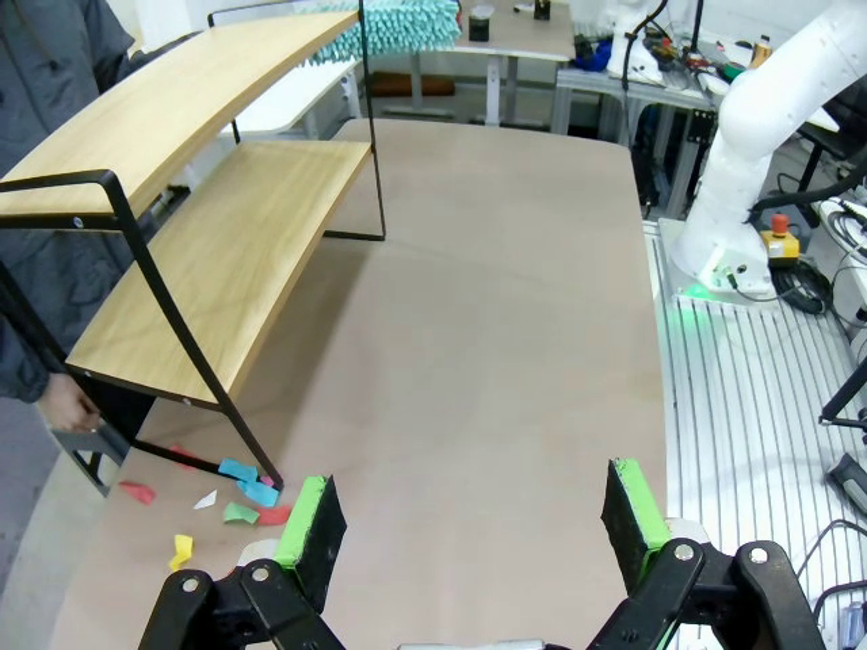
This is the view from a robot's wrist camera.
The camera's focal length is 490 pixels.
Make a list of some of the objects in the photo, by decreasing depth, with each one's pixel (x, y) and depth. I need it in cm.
1. black cup: [478, 30]; 166.5 cm
2. blue paper scrap: [230, 467]; 48.0 cm
3. blue paper scrap: [260, 493]; 46.3 cm
4. red paper scrap: [140, 492]; 45.6 cm
5. red paper scrap: [278, 515]; 44.9 cm
6. green paper scrap: [233, 512]; 43.8 cm
7. yellow paper scrap: [184, 545]; 41.4 cm

